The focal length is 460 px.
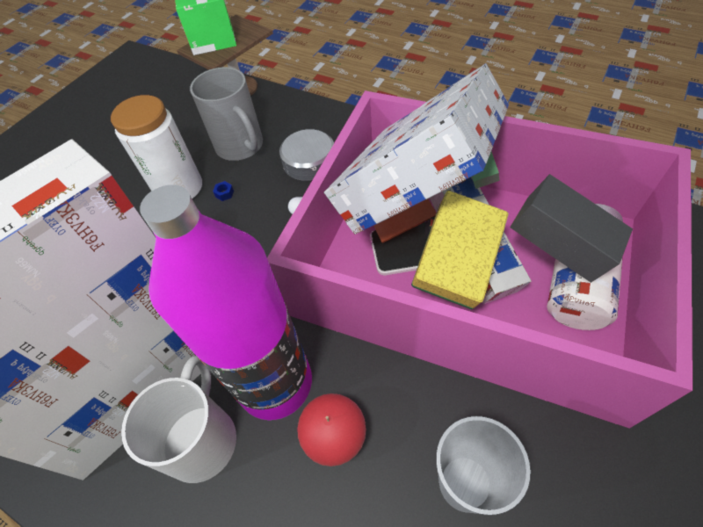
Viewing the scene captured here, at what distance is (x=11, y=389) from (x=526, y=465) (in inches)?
16.13

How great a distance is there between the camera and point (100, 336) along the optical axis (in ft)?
1.288

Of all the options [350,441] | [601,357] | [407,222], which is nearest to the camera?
[601,357]

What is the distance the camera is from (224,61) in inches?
29.04

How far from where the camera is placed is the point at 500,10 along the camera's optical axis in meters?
2.135

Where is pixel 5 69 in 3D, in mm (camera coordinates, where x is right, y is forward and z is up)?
(-1627, 2150, 912)

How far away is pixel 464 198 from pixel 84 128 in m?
0.697

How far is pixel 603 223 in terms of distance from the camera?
0.470 meters

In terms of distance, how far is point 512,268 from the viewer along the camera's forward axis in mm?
528

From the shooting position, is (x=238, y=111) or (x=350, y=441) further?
(x=238, y=111)

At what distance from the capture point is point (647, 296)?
495 mm

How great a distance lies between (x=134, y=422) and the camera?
1.433ft

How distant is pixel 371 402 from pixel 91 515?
307 millimetres

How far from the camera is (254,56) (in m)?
2.064

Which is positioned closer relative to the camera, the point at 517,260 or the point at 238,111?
the point at 517,260

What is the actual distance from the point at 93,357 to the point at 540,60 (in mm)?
2033

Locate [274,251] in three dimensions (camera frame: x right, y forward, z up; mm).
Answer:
(-82, 486, 13)

